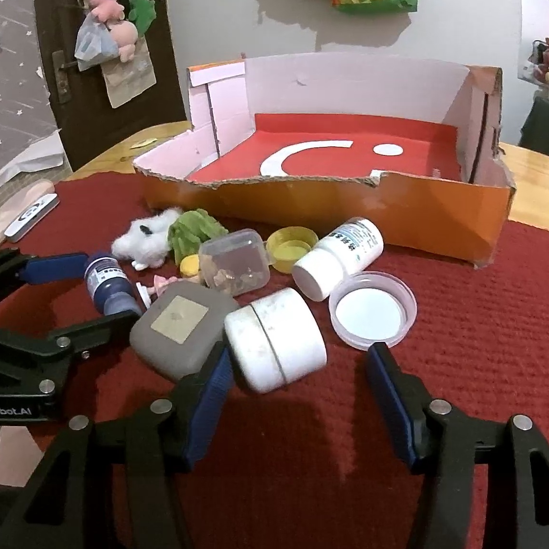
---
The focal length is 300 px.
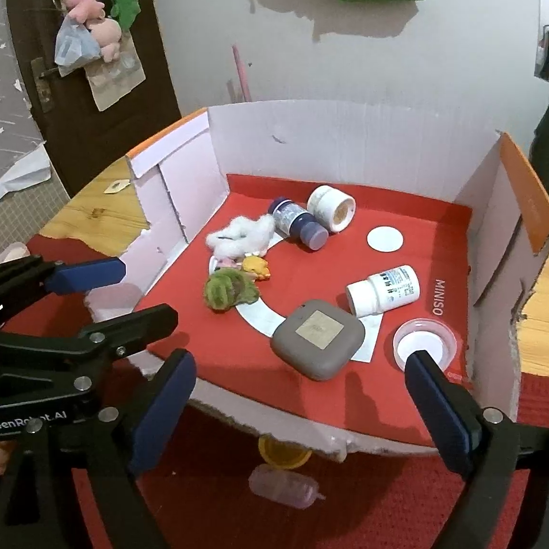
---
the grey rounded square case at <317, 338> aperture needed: 1.8 in
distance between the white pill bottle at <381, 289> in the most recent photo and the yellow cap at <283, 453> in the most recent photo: 4.6 in
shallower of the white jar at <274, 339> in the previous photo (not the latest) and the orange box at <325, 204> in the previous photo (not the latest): the white jar
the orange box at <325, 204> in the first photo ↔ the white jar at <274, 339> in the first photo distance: 3.3 in
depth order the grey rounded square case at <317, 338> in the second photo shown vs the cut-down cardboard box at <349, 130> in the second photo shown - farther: the cut-down cardboard box
